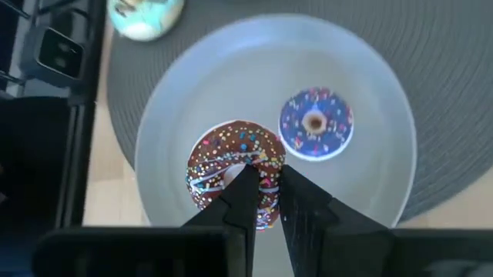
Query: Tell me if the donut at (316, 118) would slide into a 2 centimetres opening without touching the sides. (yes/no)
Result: no
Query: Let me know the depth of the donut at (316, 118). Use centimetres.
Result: 16.5 centimetres
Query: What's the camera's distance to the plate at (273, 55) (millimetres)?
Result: 204 millimetres
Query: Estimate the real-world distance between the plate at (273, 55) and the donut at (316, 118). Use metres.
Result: 0.072 metres
